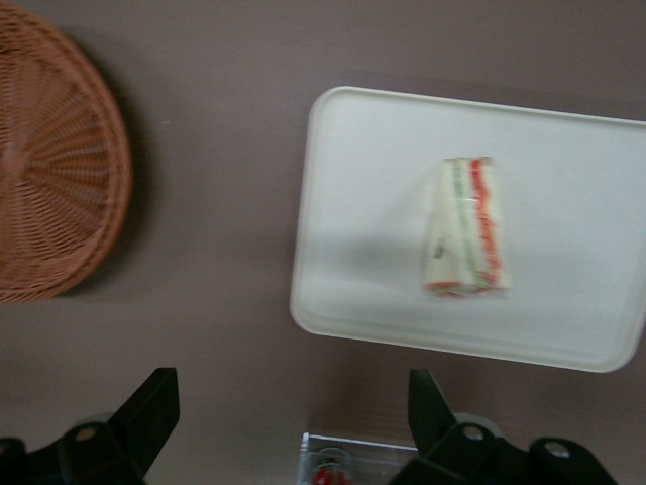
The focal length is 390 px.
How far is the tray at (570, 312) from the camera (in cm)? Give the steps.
Actual span ~ 26.8 cm
Edge pixels: (461, 353), (491, 104)
Apparent span = sqrt((491 - 461)**2 + (353 - 104)**2) = 251 px
Distance from the camera = focal length * actual span / apparent span = 390 * 26.8 / 251 = 41.6 cm
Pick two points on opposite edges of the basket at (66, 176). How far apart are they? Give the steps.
Actual span ~ 24.1 cm
Edge pixels: (65, 37), (65, 290)
Apparent span = 290 - 37 = 253 px
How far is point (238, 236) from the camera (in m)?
0.43
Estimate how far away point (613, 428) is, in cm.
45.1
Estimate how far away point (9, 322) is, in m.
0.48
